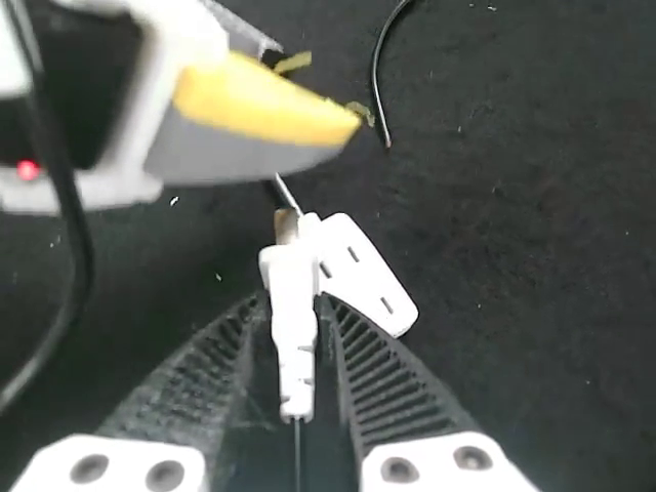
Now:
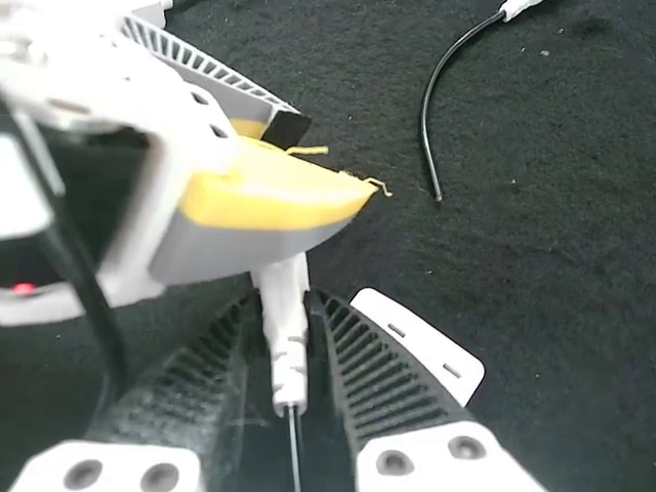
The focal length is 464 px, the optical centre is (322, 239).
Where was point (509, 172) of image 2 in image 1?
[457, 118]
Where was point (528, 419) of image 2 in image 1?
[471, 343]
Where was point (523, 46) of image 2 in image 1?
[471, 2]
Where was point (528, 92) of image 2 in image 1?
[476, 44]
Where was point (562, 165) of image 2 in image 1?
[507, 112]
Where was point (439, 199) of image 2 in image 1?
[388, 145]
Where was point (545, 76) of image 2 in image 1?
[493, 29]
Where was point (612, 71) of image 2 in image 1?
[556, 24]
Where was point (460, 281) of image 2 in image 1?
[409, 219]
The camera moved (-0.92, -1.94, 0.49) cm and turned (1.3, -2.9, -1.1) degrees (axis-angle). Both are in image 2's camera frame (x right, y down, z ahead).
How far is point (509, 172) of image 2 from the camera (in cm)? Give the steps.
In image 1: (457, 118)
Lens distortion: small
Without the rotation = (457, 118) rotated by (-1.3, 2.9, 1.1) degrees = (484, 130)
Shift in y = 130 - 172 = -42 px
Pixels from centre = 130 - 239 = -109 px
Depth = (focal length * move down - pixels from centre * move ahead) / shift = (464 * (-1.94) - (-109) * 0.49) / (-42) = (-900.16 - (-53.41)) / (-42) = -846.75 / (-42) = 20.2 cm
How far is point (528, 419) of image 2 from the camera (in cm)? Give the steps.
In image 1: (471, 343)
Lens distortion: small
Without the rotation = (471, 343) rotated by (-1.3, 2.9, 1.1) degrees = (496, 359)
Shift in y = 359 - 419 = -60 px
Pixels from centre = 359 - 239 = 120 px
Depth = (focal length * move down - pixels from centre * move ahead) / shift = (464 * (-1.94) - 120 * 0.49) / (-60) = (-900.16 - 58.8) / (-60) = -958.96 / (-60) = 16.0 cm
